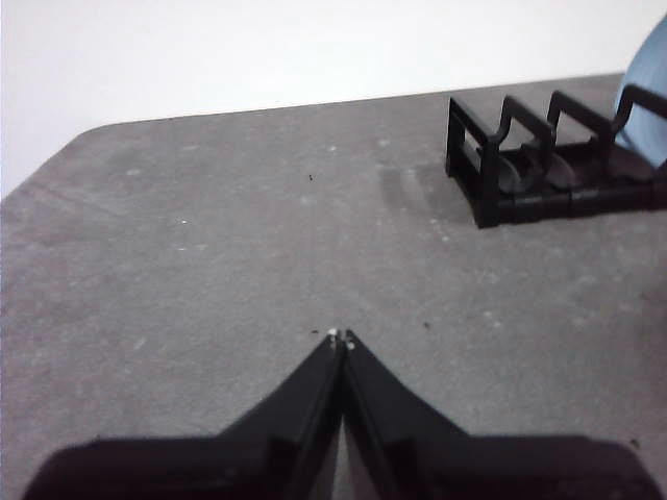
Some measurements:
**Question:** Check the photo: how much farther is the plate rack @ (x=542, y=172) than the point at (x=229, y=353)? A rough figure will do. Spell it out.
**Answer:** ten centimetres

**Question:** Check the photo: how much farther is the point at (x=502, y=296) than the point at (x=352, y=395)? A rough figure will do. Spell it out.
**Answer:** twenty-two centimetres

**Question:** Check the photo: how much farther is the point at (x=4, y=410) than the point at (x=324, y=420)? A rough figure will do. Spell it out.
**Answer:** seventeen centimetres

**Question:** Check the photo: how much farther is the point at (x=575, y=229) than the point at (x=78, y=433)? A rough figure will do. Spell it out.
**Answer:** thirteen centimetres

